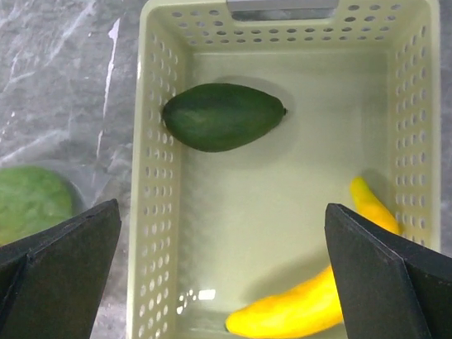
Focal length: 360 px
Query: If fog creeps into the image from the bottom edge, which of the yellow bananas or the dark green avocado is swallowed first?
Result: the yellow bananas
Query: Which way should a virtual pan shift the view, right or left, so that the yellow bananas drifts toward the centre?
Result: right
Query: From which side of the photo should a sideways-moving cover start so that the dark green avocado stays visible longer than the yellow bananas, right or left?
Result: right
